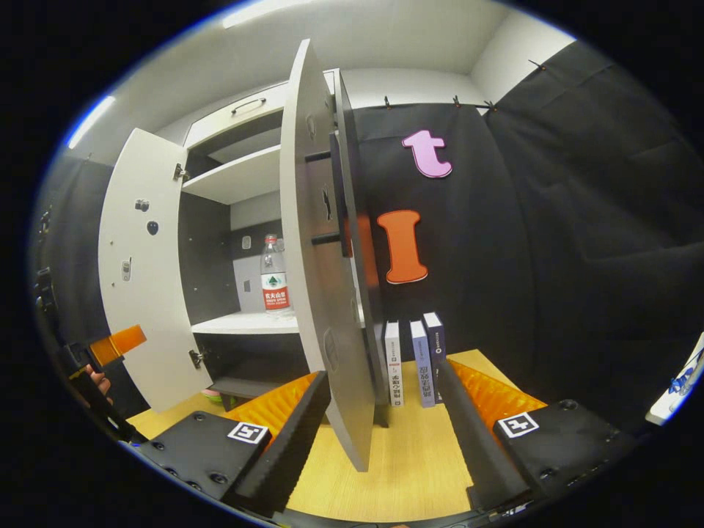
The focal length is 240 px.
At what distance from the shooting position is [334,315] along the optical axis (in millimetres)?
257

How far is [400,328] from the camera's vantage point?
0.877 metres

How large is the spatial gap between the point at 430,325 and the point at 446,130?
3.273 ft

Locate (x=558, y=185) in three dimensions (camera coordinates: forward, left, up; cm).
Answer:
(60.0, -79.1, 36.1)

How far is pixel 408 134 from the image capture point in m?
0.907

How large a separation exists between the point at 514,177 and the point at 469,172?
0.755 ft

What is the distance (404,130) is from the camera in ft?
2.994

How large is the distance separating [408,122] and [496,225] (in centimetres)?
69.1

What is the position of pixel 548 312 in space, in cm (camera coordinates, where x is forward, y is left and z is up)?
(70.7, -81.8, -23.0)

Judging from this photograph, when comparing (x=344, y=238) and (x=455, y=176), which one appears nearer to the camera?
(x=344, y=238)

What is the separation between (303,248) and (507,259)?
923 millimetres

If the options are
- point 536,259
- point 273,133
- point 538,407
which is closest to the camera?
point 538,407

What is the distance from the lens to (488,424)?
61 millimetres

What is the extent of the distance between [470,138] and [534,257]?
69.0 centimetres

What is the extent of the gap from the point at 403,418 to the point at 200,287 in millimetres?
736

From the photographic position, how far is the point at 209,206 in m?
0.700

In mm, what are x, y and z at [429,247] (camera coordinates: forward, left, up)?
(870, -298, 74)

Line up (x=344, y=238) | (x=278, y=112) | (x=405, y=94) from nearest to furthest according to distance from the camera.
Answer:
(x=344, y=238), (x=278, y=112), (x=405, y=94)

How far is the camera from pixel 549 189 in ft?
2.126

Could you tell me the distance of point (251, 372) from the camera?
63.4cm

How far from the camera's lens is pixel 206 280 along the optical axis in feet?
2.187

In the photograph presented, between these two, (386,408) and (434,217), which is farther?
(434,217)

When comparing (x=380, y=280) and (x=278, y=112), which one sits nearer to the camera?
(x=278, y=112)
